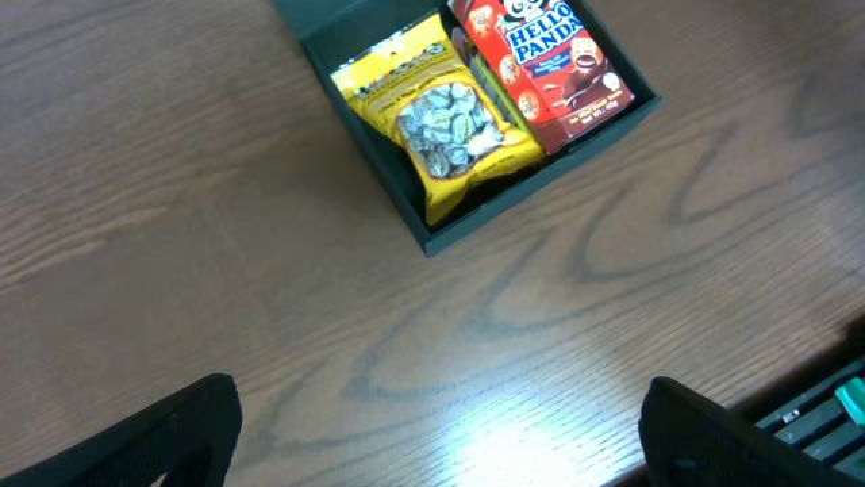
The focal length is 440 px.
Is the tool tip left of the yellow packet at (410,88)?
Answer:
no
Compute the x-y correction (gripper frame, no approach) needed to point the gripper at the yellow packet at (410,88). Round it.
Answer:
2 centimetres left / 3 centimetres up
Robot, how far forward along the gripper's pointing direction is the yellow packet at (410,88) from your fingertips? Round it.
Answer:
30 centimetres
